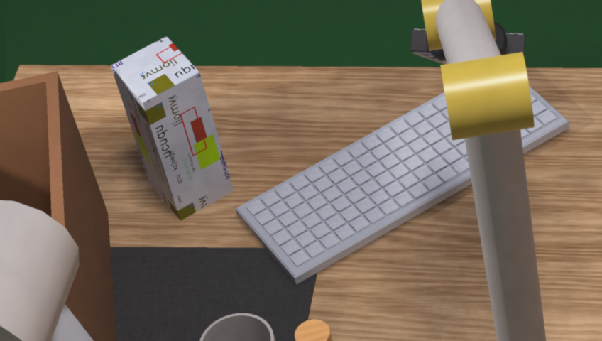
**Depth-wise, pixel 20,339 or pixel 304,212: which comes first?**
pixel 20,339

**From this vantage point, how far off is the keyboard seen at 372,187? No need to be exact. Spell it out.**
two hundred thirteen centimetres

**If I'm looking through this camera, how far away is pixel 44,158? No need to be exact. Spell it out.**
two hundred eleven centimetres

**Estimate the distance between the camera and the box seen at 173,127. No need to be exact. Spell it out.**
two hundred nine centimetres

